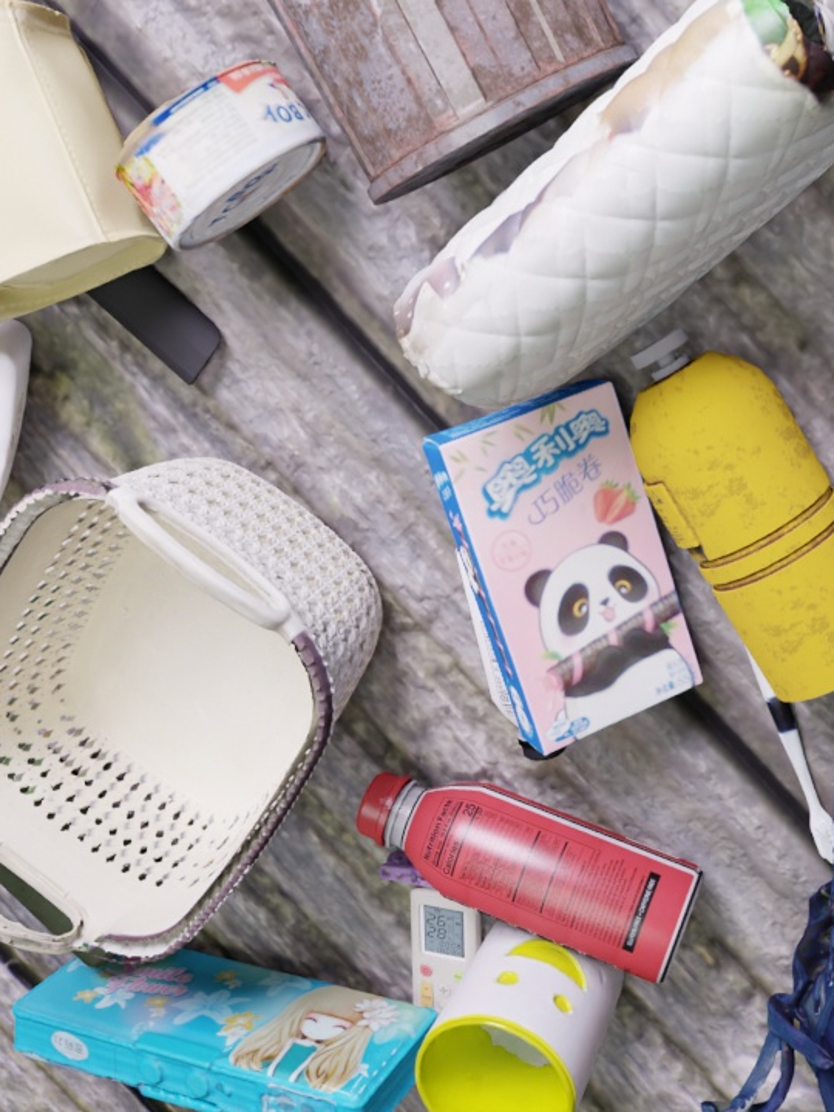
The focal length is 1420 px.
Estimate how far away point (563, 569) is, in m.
0.64
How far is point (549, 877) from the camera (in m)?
0.69
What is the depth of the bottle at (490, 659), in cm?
69.4
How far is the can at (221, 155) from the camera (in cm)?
62.5
